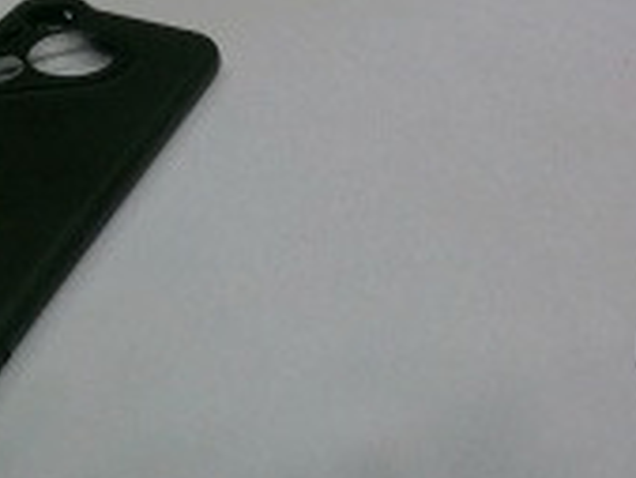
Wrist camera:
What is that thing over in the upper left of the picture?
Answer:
It looks like a black phone case with camera cutouts.
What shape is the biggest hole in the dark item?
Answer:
Round, like an oval
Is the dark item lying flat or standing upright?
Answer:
It is lying flat on the pale surface.
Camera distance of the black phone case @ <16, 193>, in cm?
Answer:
20.7 cm
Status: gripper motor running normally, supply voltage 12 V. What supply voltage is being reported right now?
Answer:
12 V
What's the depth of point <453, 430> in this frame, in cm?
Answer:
18.7 cm
